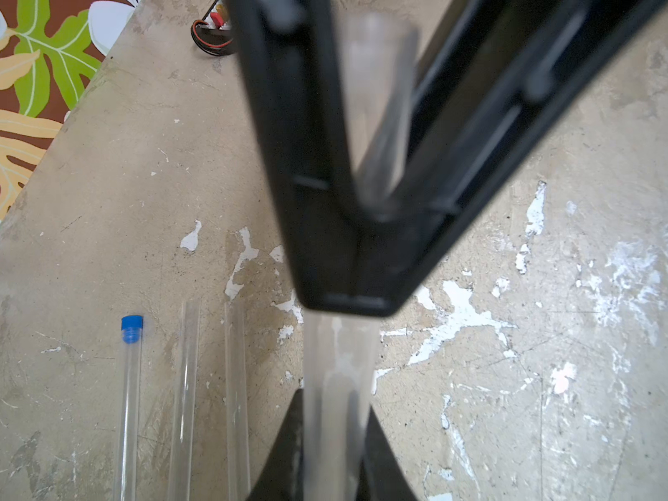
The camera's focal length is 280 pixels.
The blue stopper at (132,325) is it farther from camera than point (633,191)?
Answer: yes
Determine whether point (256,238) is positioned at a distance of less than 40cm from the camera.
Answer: yes
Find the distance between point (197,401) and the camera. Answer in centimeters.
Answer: Maybe 22.0cm.
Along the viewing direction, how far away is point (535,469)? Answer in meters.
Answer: Maybe 0.160m.
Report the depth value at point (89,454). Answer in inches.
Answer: About 9.0in.
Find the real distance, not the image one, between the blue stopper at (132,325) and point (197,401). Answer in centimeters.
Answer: Roughly 9.0cm.
